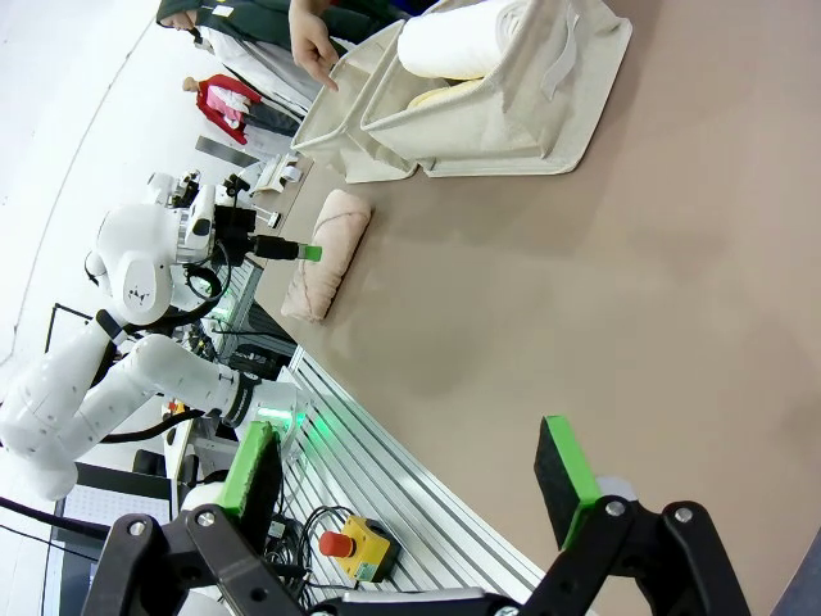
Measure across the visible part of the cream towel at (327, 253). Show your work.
Physical span ≈ 21.2 cm
Opposite edges: (298, 317), (354, 195)
Apparent span = √((354 - 298)² + (317 - 195)²) = 134 px
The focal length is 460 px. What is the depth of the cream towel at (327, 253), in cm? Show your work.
Distance = focal length × physical span / apparent span = 460 × 21.2 / 134 = 72.8 cm
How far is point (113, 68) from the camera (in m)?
3.252
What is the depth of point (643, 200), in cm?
33.3
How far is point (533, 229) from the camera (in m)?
0.427
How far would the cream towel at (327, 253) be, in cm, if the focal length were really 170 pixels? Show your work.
Distance = focal length × physical span / apparent span = 170 × 21.2 / 134 = 26.9 cm
